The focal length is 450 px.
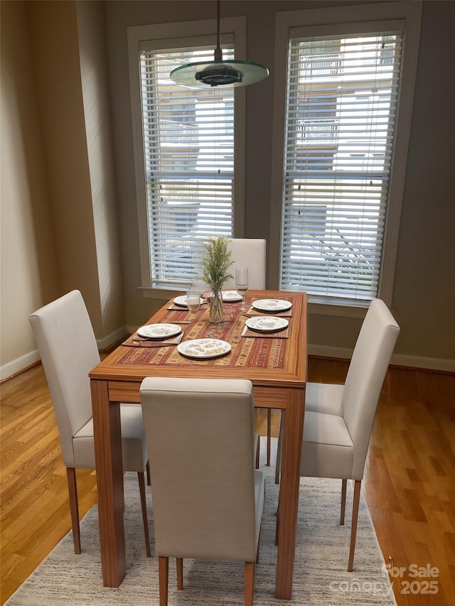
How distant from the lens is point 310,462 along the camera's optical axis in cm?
173

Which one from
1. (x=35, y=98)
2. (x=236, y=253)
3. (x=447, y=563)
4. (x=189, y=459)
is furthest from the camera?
(x=35, y=98)

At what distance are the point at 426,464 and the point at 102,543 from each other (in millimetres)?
1756

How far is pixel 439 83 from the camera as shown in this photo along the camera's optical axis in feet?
10.2

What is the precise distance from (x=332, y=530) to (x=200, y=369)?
1061 millimetres

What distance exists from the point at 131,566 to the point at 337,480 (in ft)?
3.68

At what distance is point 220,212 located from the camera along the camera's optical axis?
12.6ft

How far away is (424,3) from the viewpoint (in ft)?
9.87

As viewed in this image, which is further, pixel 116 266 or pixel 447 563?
pixel 116 266

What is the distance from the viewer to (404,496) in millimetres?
2211

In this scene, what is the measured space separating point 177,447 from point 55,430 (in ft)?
5.94

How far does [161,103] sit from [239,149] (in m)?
0.78

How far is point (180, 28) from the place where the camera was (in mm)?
3494

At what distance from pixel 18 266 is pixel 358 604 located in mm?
3167

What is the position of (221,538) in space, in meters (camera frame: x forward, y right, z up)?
(1.38, -0.02, -0.73)

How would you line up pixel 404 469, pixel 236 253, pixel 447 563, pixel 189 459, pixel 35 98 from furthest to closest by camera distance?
pixel 35 98 > pixel 236 253 > pixel 404 469 > pixel 447 563 > pixel 189 459

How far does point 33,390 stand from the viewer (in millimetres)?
3285

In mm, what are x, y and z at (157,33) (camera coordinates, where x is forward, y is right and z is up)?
(3553, -556, 2145)

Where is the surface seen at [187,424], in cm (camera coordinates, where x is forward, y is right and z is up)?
(121, -11, -33)

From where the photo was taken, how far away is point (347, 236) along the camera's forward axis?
3.56m

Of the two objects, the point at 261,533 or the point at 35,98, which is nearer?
the point at 261,533

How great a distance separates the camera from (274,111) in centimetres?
347

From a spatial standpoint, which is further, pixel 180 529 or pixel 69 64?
pixel 69 64
